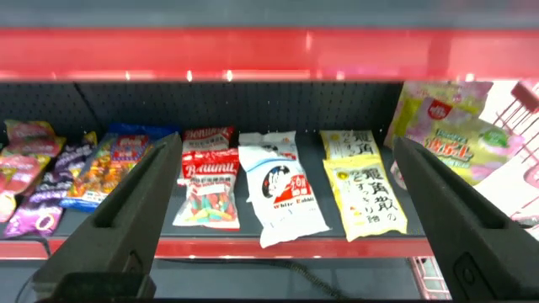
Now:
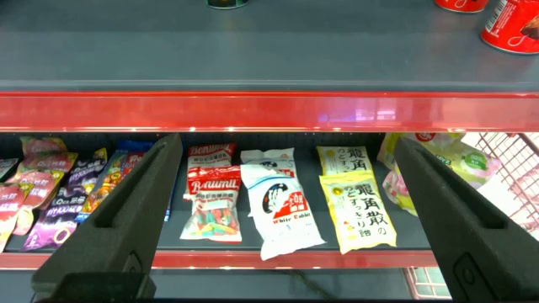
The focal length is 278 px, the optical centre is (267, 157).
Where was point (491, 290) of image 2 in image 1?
on the gripper
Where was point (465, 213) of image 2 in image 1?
on the gripper
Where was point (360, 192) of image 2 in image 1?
[366, 176]
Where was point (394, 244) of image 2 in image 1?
[405, 231]
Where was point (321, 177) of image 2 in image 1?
[325, 161]
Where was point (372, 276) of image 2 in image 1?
[378, 270]
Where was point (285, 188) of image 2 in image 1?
[286, 170]
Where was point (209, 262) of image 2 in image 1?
[206, 250]
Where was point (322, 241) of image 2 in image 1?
[327, 228]
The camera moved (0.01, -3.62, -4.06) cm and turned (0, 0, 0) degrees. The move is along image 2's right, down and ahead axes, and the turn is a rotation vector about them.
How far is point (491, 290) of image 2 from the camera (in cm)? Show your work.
Match in image 1: it moves with the camera, so can't triangulate
Depth ≈ 7.5 cm
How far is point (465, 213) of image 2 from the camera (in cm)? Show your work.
Match in image 1: it moves with the camera, so can't triangulate
Depth ≈ 8.8 cm
